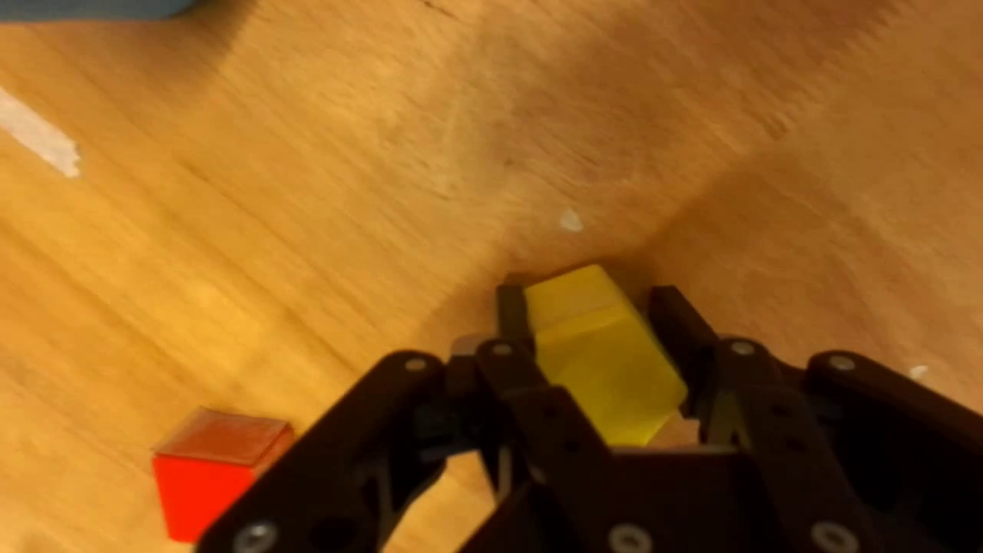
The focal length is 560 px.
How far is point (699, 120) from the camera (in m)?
0.16
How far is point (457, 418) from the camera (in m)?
0.12
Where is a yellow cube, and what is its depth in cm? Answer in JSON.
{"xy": [607, 362], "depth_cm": 14.2}
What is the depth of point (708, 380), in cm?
13.3
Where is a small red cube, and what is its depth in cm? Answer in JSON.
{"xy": [200, 484], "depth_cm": 19.8}
